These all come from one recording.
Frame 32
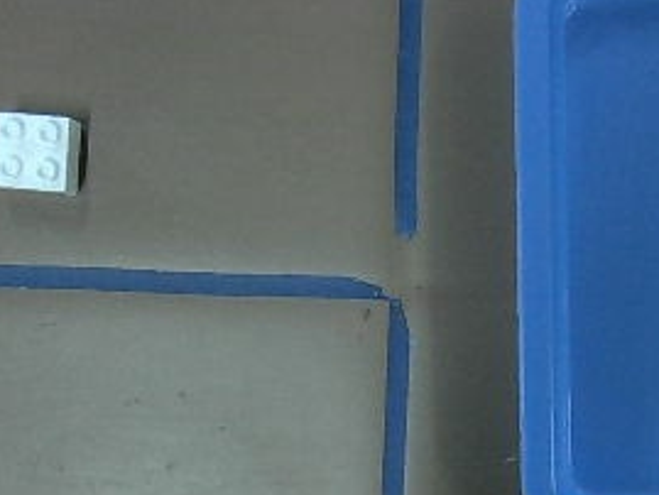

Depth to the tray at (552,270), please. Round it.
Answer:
47 centimetres.
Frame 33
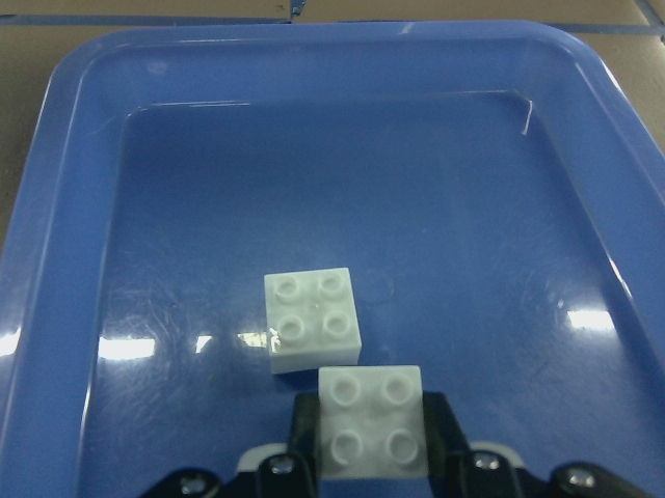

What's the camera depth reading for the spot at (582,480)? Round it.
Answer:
10 centimetres.
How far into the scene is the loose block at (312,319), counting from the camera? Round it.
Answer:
17 centimetres.
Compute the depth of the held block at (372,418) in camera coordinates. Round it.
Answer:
15 centimetres.
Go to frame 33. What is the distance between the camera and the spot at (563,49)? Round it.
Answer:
25 centimetres.
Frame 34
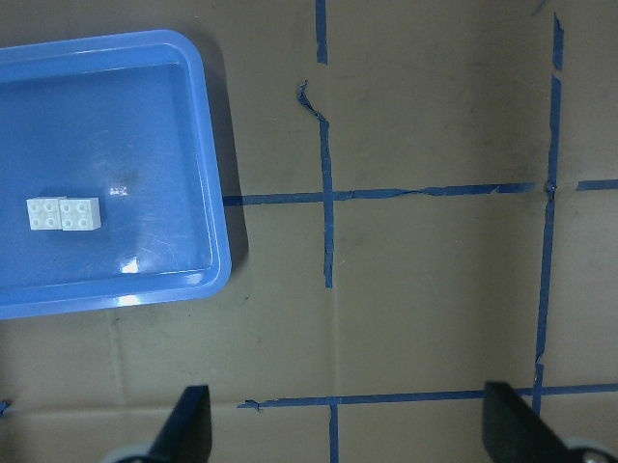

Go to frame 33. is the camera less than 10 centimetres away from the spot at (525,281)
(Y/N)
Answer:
N.
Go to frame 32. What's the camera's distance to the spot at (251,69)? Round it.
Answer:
51 centimetres.
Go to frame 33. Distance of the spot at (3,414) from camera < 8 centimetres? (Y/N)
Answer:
N.
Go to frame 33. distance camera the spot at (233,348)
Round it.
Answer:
18 centimetres.
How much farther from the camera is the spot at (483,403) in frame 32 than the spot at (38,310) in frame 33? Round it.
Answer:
34 centimetres.
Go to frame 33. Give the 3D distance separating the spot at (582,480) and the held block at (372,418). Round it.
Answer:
6 centimetres.
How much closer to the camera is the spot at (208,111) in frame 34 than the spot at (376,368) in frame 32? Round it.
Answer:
7 centimetres.
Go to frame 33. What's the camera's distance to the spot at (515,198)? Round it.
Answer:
23 centimetres.
